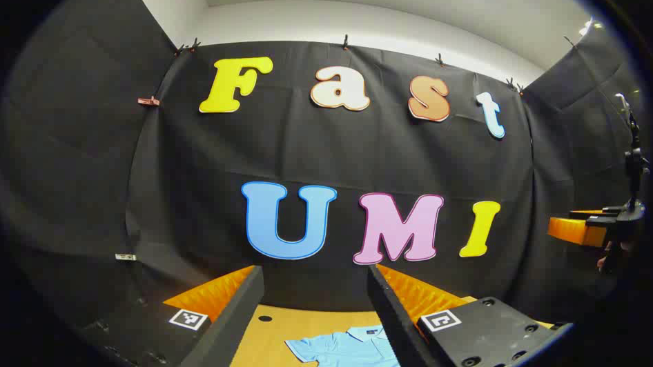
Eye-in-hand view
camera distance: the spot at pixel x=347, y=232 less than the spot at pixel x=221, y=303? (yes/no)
No
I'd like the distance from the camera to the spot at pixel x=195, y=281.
Around 72.5 centimeters
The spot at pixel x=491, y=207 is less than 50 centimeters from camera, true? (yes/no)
No
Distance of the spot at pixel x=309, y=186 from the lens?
Around 77.1 centimeters
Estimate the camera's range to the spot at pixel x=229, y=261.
Around 75.3 centimeters
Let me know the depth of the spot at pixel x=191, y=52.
Around 81.5 centimeters
